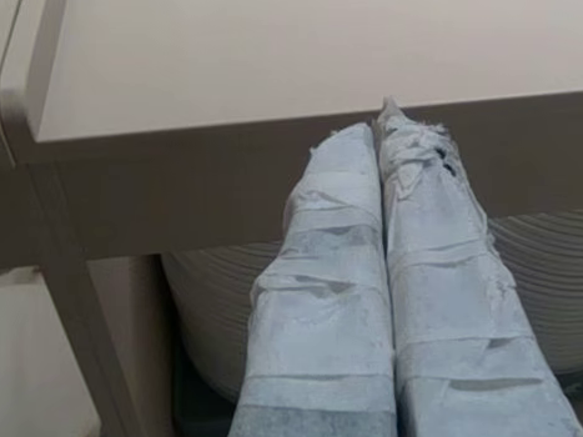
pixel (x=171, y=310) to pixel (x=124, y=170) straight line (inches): 18
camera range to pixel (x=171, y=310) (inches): 35
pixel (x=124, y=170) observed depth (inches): 17
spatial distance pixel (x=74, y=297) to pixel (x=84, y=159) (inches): 5
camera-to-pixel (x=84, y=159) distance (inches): 17
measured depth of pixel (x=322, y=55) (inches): 18
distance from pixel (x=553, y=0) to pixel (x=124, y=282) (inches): 15
